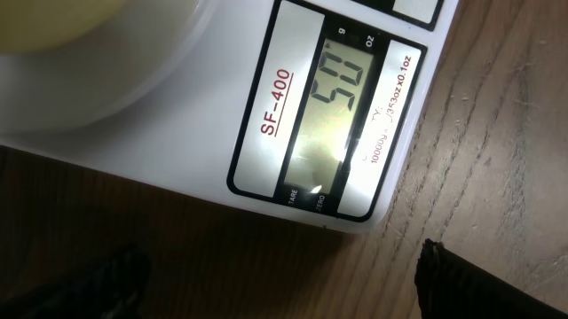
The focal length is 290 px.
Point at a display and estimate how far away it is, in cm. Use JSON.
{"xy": [343, 65], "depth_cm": 10.0}
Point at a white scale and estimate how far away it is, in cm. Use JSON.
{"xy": [269, 132], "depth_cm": 9.9}
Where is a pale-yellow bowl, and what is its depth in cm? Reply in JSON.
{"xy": [42, 23], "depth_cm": 7.3}
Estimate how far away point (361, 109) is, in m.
0.103
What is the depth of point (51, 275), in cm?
12.7
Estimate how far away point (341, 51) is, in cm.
9.9
